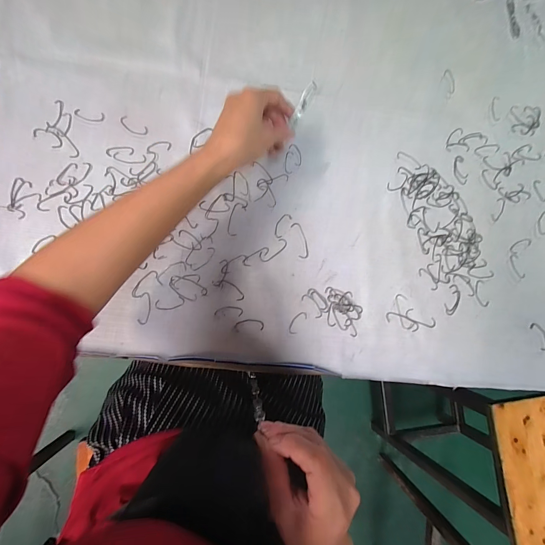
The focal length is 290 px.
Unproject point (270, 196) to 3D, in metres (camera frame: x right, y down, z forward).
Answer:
(-0.003, -0.106, 0.401)

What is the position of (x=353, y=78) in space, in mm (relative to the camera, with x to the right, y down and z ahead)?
(123, -293, 437)

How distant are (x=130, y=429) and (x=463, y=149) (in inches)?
24.86

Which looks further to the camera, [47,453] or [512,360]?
[47,453]

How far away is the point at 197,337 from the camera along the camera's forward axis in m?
0.37

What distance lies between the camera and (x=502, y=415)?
57.7 cm

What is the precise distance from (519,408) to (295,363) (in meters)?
0.54

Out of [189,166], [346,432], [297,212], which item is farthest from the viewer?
[346,432]

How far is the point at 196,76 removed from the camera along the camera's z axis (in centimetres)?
41.2

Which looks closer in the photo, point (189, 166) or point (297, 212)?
point (189, 166)

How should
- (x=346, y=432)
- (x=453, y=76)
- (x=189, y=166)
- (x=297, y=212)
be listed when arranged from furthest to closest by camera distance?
(x=346, y=432) → (x=453, y=76) → (x=297, y=212) → (x=189, y=166)

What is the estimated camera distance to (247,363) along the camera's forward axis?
367 mm

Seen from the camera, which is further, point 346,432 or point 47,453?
point 346,432

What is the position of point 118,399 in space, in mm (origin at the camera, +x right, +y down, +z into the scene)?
(-233, 192, 438)

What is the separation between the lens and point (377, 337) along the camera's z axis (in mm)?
393

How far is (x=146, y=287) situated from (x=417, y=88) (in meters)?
0.49

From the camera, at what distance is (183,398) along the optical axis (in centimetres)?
43.3

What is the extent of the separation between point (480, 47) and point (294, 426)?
0.62 m

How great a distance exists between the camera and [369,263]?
40.3 cm

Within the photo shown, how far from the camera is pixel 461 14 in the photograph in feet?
1.54

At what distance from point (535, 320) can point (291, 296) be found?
0.36 m

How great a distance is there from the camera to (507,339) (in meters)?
0.42

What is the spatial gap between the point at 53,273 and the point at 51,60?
1.188 ft
